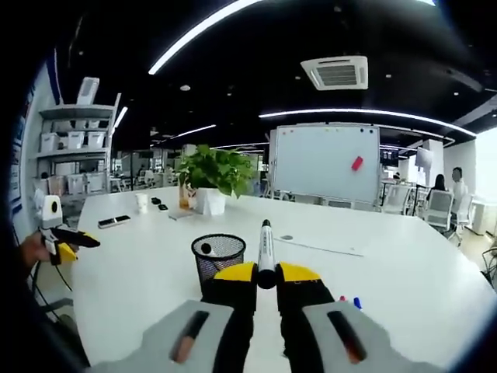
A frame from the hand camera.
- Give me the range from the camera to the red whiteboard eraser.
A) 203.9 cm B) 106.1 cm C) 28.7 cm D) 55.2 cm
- B
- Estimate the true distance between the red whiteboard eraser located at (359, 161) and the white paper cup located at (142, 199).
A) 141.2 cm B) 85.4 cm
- A
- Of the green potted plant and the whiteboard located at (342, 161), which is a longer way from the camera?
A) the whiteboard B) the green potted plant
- A
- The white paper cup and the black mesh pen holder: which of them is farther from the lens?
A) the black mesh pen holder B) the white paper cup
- B
